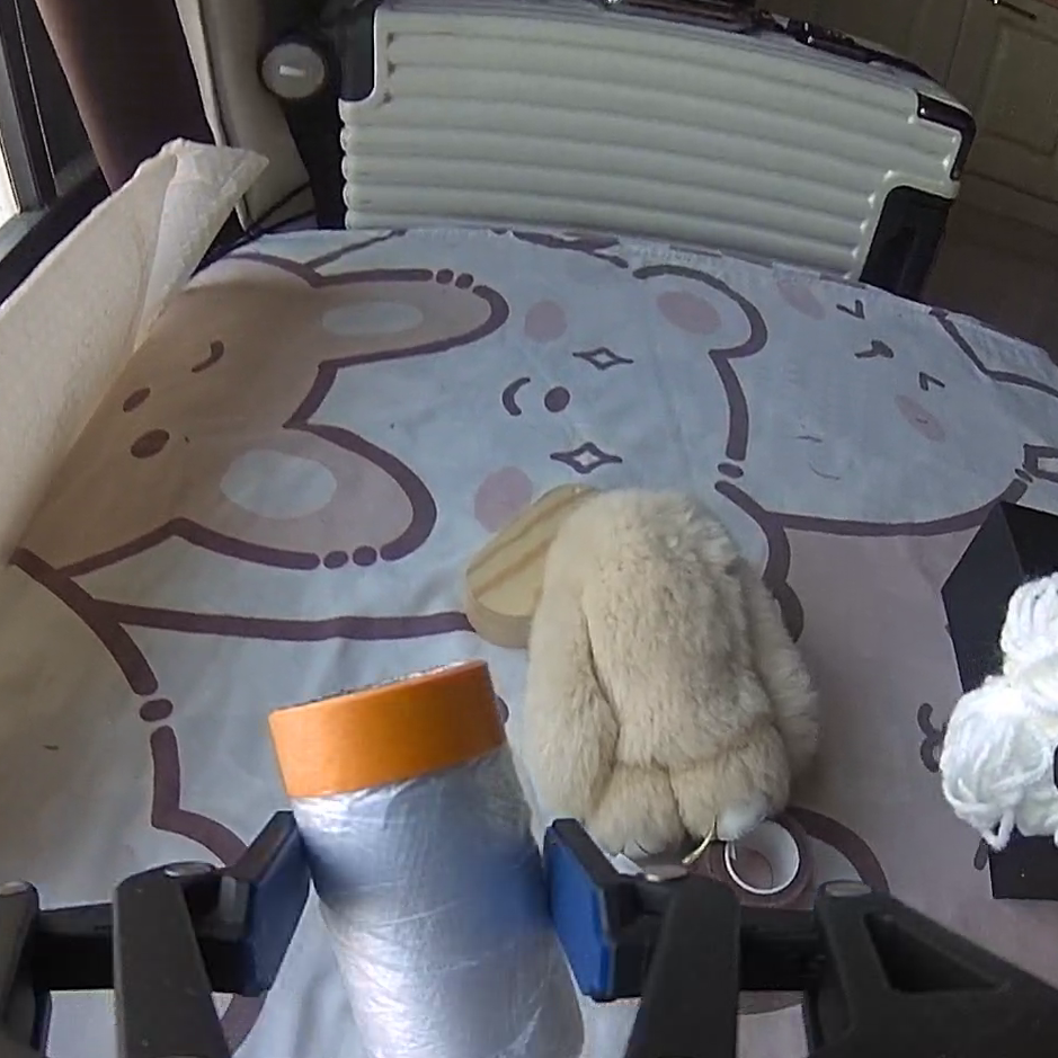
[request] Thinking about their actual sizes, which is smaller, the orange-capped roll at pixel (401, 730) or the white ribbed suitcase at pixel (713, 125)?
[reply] orange-capped roll
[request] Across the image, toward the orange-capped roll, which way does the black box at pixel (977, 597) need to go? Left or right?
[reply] left
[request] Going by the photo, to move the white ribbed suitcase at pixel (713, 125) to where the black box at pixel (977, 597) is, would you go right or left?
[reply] right
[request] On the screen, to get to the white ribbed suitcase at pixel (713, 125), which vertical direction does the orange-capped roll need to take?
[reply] up
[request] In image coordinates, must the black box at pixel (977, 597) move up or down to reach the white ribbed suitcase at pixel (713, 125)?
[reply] up
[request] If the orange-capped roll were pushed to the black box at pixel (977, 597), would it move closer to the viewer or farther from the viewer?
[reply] farther
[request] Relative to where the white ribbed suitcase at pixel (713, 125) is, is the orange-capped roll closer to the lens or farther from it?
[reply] closer
